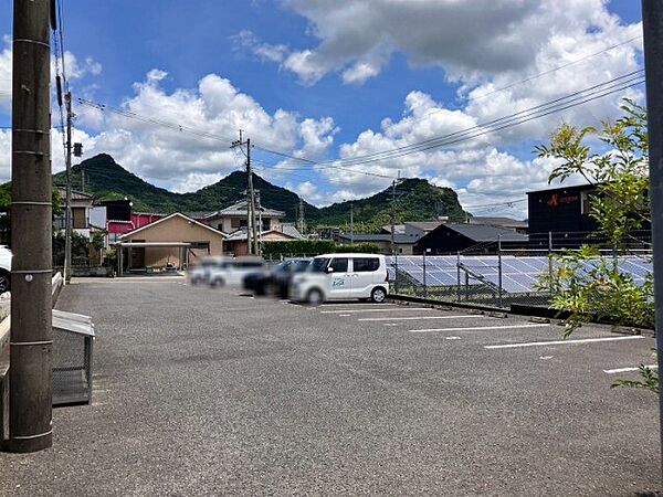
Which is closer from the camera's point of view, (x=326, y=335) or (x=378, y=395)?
(x=378, y=395)

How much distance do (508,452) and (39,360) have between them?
330 centimetres

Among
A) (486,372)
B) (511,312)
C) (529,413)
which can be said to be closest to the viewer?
(529,413)

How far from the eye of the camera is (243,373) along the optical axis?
244 inches

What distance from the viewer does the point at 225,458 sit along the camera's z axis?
3.60 meters

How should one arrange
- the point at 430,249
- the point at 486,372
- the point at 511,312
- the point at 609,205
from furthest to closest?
the point at 430,249, the point at 511,312, the point at 486,372, the point at 609,205

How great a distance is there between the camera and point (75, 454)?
3674 millimetres

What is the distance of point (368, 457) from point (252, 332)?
19.7 ft

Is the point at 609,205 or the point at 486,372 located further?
the point at 486,372

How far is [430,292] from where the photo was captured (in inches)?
657

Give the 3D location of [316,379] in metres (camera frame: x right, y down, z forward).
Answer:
(-0.16, 1.44, 5.89)

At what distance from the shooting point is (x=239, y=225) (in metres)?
36.9

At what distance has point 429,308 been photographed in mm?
14141

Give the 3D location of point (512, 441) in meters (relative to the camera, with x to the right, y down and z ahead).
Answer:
(1.34, 1.43, 3.96)

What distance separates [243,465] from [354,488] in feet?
2.58

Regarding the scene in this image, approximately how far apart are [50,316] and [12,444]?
0.88 meters

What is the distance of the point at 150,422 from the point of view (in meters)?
4.41

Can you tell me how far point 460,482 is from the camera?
3.25 m

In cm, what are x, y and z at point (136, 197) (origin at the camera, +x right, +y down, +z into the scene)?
(-1860, -490, 5112)

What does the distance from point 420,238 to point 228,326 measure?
157 ft

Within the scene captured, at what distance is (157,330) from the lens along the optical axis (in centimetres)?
962

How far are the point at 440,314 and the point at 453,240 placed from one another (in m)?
34.8

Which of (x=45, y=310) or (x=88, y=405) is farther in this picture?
(x=88, y=405)
